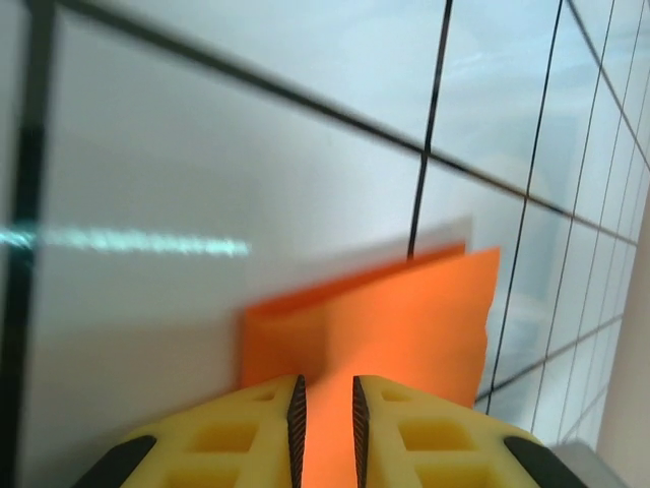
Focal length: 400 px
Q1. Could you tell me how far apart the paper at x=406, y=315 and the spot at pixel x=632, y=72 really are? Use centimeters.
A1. 36.1 centimetres.

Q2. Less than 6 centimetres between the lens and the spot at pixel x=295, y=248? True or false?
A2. False.

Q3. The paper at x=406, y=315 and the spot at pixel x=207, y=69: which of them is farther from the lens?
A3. The paper at x=406, y=315.

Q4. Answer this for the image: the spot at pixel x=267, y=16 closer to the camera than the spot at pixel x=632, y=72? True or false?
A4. True.

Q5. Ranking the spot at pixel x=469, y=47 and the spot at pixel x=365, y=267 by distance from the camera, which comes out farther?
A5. The spot at pixel x=469, y=47.

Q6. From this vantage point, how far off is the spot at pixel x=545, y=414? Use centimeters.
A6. 30.7 centimetres.

